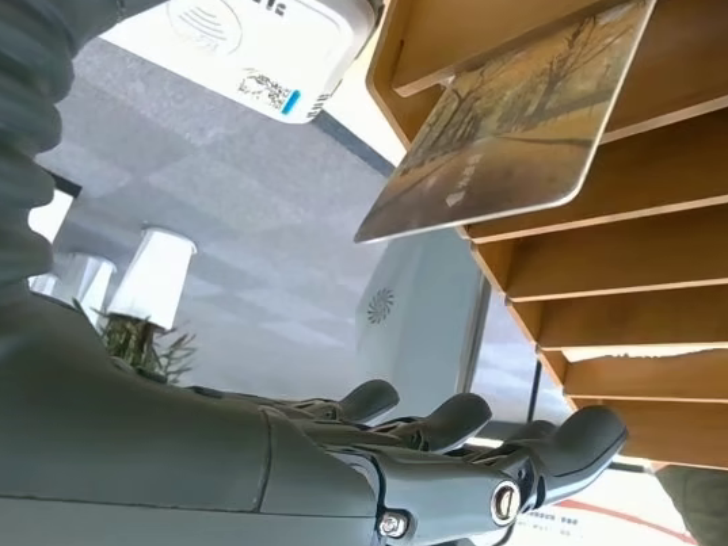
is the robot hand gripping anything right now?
no, it doesn't look like the hand is holding anything.
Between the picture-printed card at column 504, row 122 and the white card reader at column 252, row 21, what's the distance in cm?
Approximately 13.4 cm.
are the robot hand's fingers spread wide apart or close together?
close together
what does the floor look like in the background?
grey, with a checkered tile pattern
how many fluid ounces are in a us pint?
there are 16 fluid ounces in a us pint.
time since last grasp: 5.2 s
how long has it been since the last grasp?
5.2 seconds
